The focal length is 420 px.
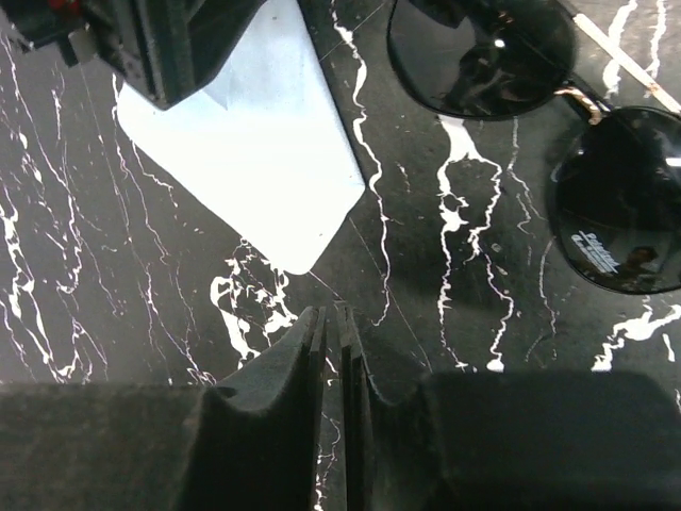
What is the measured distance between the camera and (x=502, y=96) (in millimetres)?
144

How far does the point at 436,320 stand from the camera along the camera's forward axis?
0.623 ft

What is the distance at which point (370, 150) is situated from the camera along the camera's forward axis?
0.18 m

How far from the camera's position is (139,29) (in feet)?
0.31

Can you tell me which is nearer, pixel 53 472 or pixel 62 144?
pixel 53 472

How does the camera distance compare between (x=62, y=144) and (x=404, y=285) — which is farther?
(x=62, y=144)

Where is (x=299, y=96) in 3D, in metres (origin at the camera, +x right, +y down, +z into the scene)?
(-0.018, -0.070, 0.179)

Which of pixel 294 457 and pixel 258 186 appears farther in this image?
pixel 258 186

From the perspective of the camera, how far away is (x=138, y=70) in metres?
0.11

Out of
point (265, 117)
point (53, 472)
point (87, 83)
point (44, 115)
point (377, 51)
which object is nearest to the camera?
point (53, 472)

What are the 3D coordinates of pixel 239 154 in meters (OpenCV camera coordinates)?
(-0.049, -0.050, 0.202)

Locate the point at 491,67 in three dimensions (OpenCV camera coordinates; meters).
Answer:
(0.052, -0.067, 0.144)

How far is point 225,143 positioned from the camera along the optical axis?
203 mm

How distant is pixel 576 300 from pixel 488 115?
8.0cm

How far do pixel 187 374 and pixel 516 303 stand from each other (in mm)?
209

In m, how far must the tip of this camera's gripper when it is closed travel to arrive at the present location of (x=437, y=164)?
0.07

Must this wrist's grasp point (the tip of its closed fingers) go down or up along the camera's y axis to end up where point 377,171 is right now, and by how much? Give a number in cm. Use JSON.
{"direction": "up", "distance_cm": 5.4}

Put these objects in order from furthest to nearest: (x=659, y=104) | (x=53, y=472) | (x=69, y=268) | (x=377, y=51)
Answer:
(x=69, y=268)
(x=377, y=51)
(x=659, y=104)
(x=53, y=472)

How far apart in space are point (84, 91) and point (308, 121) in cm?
13.8

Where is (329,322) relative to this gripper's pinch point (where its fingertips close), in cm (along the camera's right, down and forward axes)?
(0.2, 1.5, 6.5)

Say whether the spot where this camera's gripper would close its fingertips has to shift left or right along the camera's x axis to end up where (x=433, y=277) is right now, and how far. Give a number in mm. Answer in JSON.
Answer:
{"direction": "right", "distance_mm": 49}

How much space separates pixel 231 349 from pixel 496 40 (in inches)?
8.10

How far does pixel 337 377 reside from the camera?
22.4 cm

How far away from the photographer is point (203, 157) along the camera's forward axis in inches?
8.27

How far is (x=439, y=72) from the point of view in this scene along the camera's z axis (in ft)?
0.50

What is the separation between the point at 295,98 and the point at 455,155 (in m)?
0.07

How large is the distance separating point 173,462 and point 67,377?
381 mm
